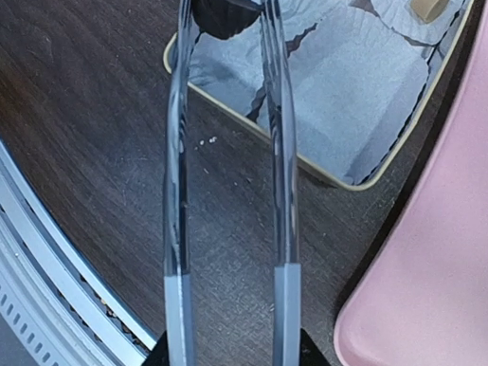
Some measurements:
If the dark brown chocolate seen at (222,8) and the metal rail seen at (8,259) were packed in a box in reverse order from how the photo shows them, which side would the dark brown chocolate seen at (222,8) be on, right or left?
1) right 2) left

2) left

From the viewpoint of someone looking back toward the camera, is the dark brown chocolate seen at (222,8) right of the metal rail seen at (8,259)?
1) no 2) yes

1) no

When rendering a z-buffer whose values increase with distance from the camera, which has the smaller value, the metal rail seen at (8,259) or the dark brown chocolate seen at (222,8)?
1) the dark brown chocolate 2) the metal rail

1) the dark brown chocolate

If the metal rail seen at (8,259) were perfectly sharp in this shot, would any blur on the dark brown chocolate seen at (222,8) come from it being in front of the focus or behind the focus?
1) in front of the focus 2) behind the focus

1) in front of the focus

